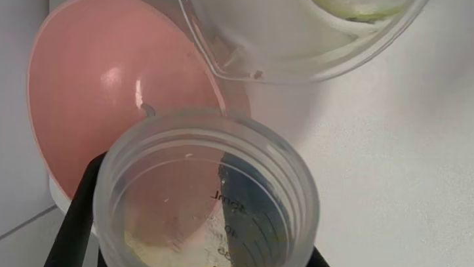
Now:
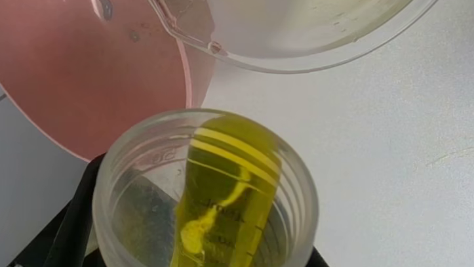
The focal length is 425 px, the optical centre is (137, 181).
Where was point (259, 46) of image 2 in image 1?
[288, 133]
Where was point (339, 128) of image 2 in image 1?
[374, 204]
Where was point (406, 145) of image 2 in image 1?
[445, 214]
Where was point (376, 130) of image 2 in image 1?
[411, 201]
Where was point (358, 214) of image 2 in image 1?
out of view
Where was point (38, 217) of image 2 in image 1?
out of view
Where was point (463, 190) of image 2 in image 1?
out of view
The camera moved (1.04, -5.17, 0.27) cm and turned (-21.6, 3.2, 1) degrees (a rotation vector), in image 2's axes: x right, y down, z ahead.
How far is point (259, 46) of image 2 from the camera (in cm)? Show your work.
Match in image 1: (288, 133)
Lens distortion: small
Without the rotation = (288, 133) rotated by (21.6, -3.2, -1) degrees = (276, -45)
Parallax in y = -45 - 46 = -91 px
Pixels from centre = -45 - 181 = -226 px
Depth = (focal length × move down - pixels from centre × move ahead) / parallax = (425 × (-5.17) - (-226) × 0.27) / (-91) = (-2197.25 - (-61.02)) / (-91) = -2136.23 / (-91) = 23.5 cm
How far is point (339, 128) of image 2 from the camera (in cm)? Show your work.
Match in image 1: (374, 204)
Lens distortion: small
Without the rotation = (374, 204) rotated by (21.6, -3.2, -1) degrees = (354, 36)
Parallax in y = 36 - 128 = -92 px
Pixels from centre = 36 - 181 = -145 px
Depth = (focal length × move down - pixels from centre × move ahead) / parallax = (425 × (-5.17) - (-145) × 0.27) / (-92) = (-2197.25 - (-39.15)) / (-92) = -2158.1 / (-92) = 23.5 cm
